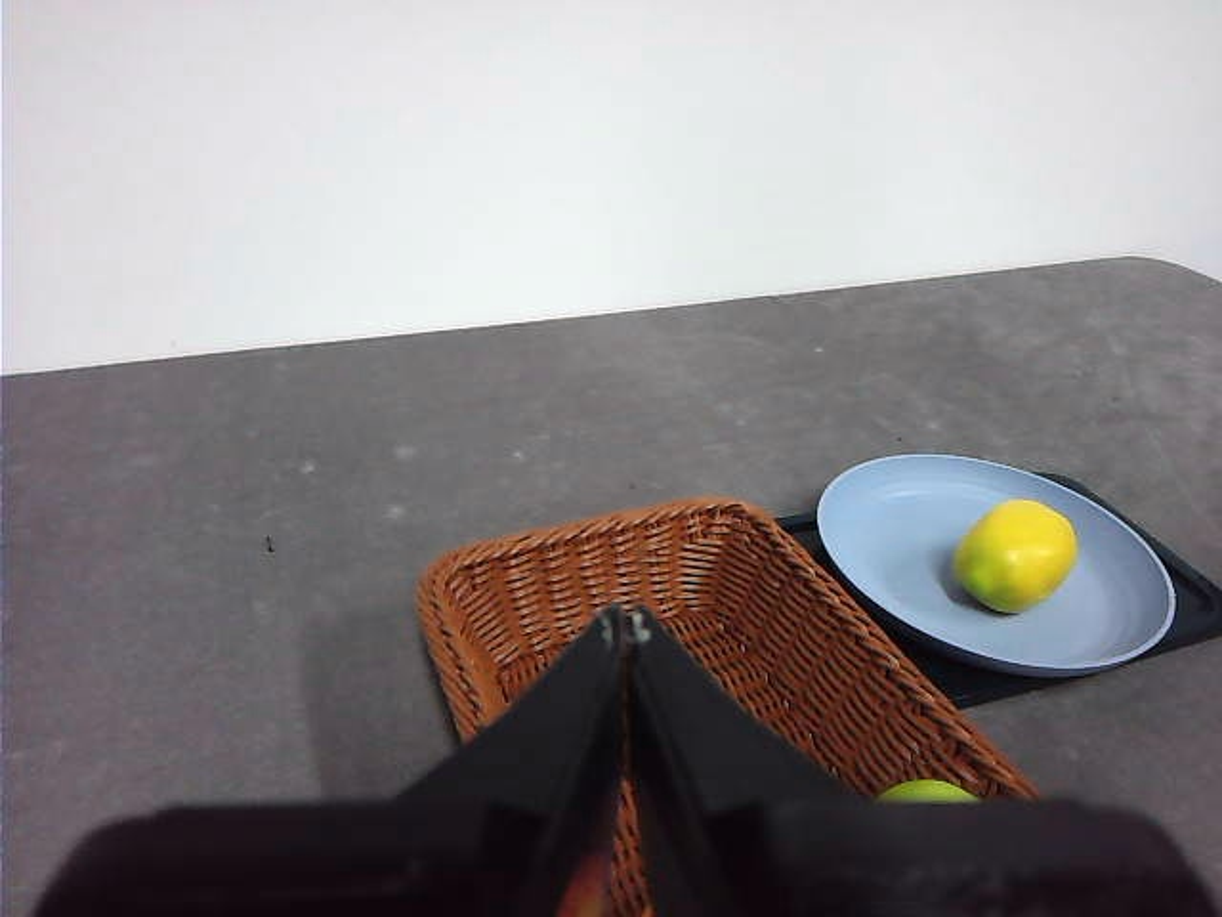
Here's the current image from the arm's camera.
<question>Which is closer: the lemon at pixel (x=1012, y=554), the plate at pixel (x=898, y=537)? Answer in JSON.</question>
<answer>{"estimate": "lemon"}</answer>
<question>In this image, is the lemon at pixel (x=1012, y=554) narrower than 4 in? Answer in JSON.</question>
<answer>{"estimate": true}</answer>
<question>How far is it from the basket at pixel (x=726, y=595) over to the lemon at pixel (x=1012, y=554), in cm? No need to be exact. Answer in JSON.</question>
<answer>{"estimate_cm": 16}</answer>
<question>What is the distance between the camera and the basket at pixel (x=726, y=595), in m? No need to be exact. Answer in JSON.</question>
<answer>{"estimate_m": 0.48}</answer>
